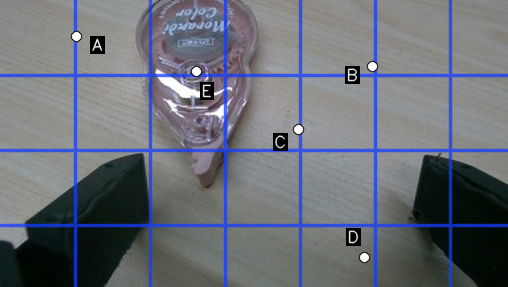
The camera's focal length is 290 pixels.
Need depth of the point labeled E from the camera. approximately 115 mm
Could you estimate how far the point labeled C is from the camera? approximately 118 mm
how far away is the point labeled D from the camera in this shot approximately 96 mm
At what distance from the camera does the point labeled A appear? approximately 141 mm
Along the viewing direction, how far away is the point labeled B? approximately 133 mm
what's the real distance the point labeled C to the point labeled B approximately 49 mm
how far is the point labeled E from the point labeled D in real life approximately 92 mm
